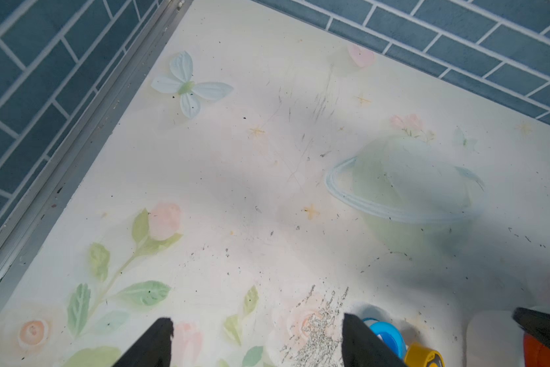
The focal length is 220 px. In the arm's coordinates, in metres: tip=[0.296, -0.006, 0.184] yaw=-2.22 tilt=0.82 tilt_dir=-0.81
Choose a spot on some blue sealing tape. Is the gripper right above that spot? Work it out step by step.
Blue sealing tape: at (384, 329)
Where the gripper would land: (230, 292)
Offset right in the image ≈ 0.175 m
Offset up in the image ≈ -0.038 m
Image right, in the arm's axes = (cos(yaw), sin(yaw)) = (cos(-2.22), sin(-2.22)) = (-0.605, -0.797)
Image up, in the arm's axes = (-sin(yaw), cos(yaw)) = (0.797, -0.605)
Move = offset right × image right + offset up × image up = 0.175 × (-0.605, -0.797) + (-0.038) × (0.797, -0.605) = (-0.136, -0.116) m
Target = tip + move = (0.296, -0.006) + (-0.136, -0.116) = (0.160, -0.122) m
Length of the move = √((-0.136)² + (-0.116)²) = 0.179 m
Lined up (within 0.02 m)? 0.179 ≥ 0.02, so no
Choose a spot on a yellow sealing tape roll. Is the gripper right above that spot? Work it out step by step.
Yellow sealing tape roll: at (424, 359)
Where the gripper would land: (230, 292)
Offset right in the image ≈ 0.207 m
Offset up in the image ≈ -0.063 m
Image right, in the arm's axes = (cos(yaw), sin(yaw)) = (cos(-2.22), sin(-2.22)) = (-0.605, -0.797)
Image up, in the arm's axes = (-sin(yaw), cos(yaw)) = (0.797, -0.605)
Move = offset right × image right + offset up × image up = 0.207 × (-0.605, -0.797) + (-0.063) × (0.797, -0.605) = (-0.175, -0.127) m
Target = tip + move = (0.296, -0.006) + (-0.175, -0.127) = (0.121, -0.133) m
Length of the move = √((-0.175)² + (-0.127)²) = 0.216 m
Lined up (within 0.02 m)? 0.216 ≥ 0.02, so no
